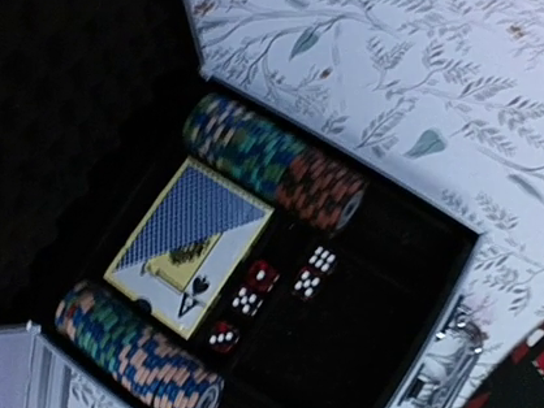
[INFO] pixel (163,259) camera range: 25.4 cm.
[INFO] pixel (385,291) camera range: 25.8 cm.
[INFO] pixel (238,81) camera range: 31.5 cm.
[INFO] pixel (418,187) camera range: 28.5 cm.
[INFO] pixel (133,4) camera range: 19.6 cm.
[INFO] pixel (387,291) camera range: 25.8 cm.
